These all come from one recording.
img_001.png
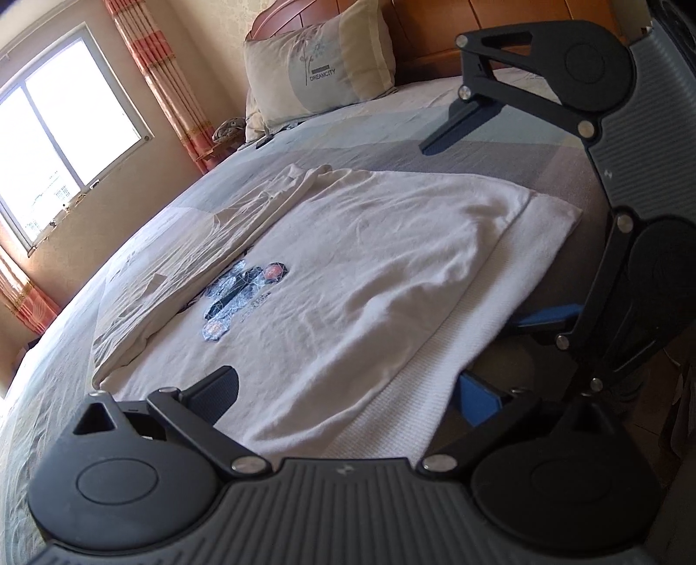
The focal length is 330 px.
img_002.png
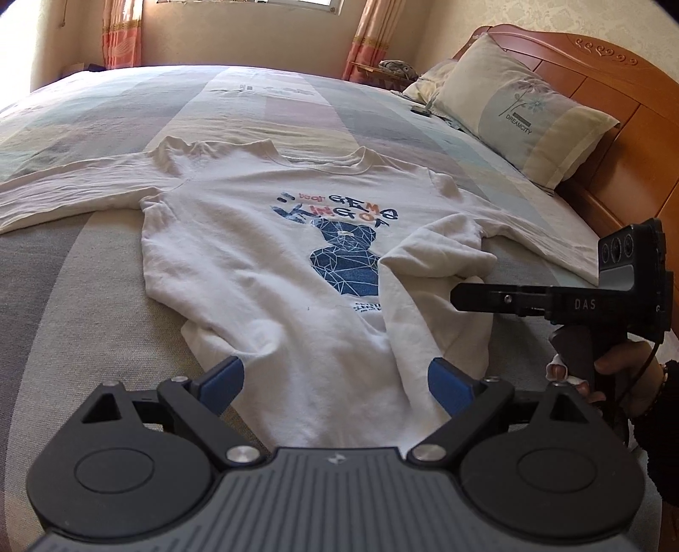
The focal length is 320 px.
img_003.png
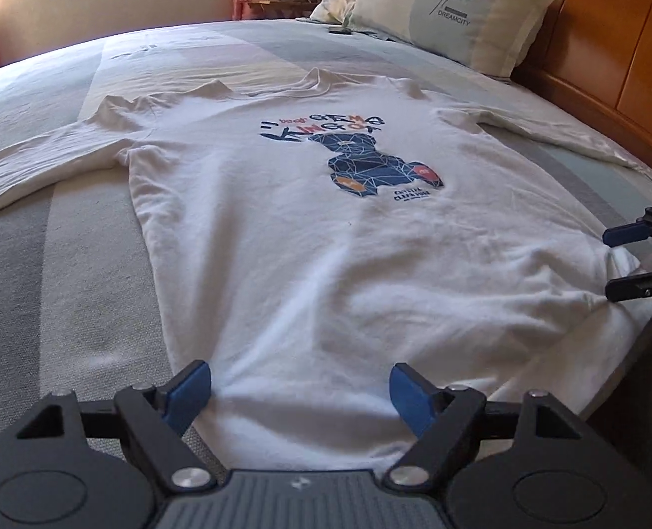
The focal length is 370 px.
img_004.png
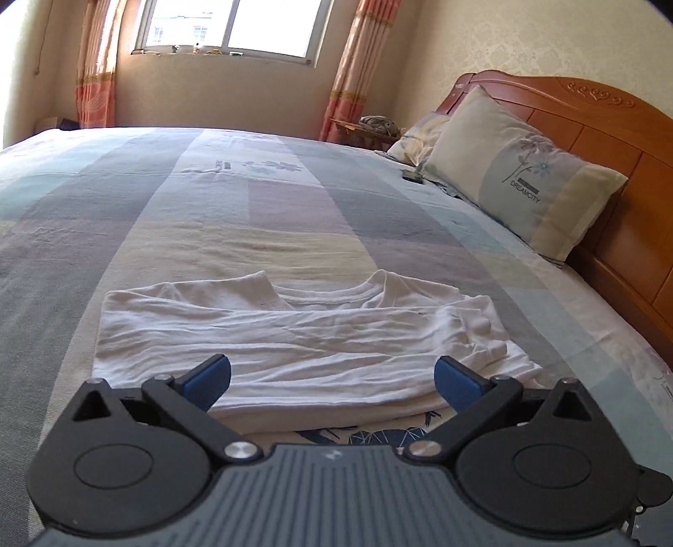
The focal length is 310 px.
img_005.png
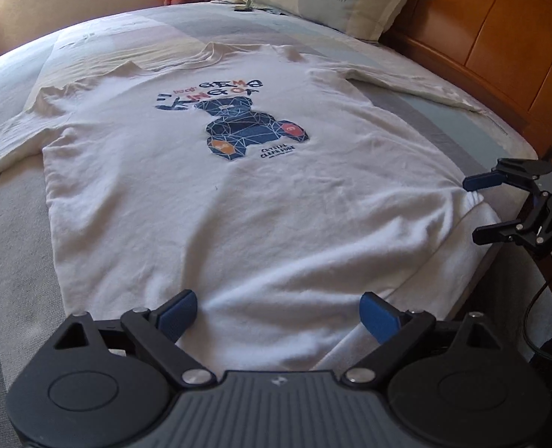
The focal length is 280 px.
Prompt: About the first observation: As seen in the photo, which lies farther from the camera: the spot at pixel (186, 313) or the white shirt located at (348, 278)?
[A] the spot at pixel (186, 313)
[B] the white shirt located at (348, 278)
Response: A

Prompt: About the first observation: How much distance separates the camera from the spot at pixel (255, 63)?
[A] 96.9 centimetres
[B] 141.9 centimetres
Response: A

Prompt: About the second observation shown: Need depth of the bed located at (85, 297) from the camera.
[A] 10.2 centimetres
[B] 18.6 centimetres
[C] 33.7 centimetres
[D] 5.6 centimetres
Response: B

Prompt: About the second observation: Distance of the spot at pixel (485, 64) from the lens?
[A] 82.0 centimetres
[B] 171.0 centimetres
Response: A

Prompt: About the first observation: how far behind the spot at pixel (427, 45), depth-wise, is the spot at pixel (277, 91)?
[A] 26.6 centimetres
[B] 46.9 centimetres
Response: A

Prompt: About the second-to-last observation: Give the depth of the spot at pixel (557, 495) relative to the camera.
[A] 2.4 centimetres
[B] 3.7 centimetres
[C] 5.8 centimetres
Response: B

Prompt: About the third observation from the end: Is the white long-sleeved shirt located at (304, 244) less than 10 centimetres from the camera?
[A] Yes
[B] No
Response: B

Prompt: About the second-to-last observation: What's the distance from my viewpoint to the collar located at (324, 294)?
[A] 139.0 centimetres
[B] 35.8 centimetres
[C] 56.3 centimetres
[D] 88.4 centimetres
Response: B

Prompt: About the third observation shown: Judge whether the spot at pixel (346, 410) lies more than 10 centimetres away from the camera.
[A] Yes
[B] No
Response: A

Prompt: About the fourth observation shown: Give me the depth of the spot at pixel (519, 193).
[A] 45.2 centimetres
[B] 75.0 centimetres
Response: B

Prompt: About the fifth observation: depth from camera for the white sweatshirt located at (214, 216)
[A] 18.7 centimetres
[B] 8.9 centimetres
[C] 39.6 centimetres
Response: A

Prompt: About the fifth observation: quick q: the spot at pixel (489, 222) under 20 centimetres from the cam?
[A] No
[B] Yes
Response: A

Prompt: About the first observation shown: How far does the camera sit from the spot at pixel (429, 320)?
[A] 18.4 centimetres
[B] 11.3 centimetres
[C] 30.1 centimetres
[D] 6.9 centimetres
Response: A

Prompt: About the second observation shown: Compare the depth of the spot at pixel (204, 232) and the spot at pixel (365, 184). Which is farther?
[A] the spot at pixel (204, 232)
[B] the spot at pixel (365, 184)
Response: B

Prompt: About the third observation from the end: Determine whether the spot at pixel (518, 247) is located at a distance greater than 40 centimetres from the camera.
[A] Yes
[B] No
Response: B

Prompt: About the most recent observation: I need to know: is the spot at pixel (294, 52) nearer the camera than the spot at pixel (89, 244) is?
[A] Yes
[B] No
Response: B

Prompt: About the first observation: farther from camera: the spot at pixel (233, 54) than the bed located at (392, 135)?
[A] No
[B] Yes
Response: B

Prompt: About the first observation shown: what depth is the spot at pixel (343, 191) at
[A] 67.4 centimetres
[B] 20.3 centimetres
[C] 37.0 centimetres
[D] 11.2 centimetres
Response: C

